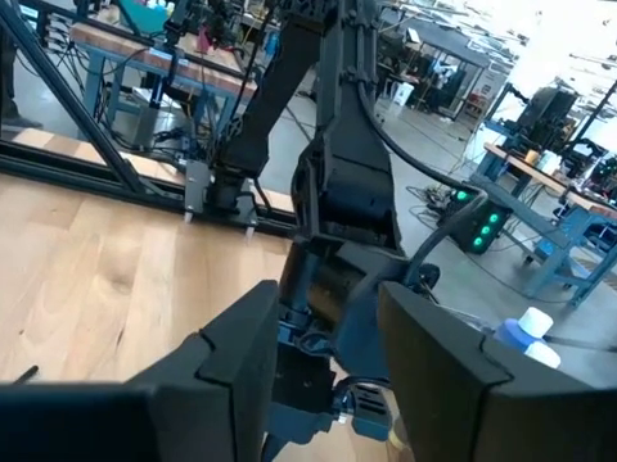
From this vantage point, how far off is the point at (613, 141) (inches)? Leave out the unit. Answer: 126.2
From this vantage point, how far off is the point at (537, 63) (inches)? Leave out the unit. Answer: 181.4
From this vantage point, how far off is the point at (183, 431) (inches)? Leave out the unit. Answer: 1.6
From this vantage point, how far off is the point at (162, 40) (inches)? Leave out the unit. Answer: 69.0
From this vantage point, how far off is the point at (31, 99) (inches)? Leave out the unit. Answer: 103.0
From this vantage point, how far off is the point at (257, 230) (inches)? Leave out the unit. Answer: 28.7
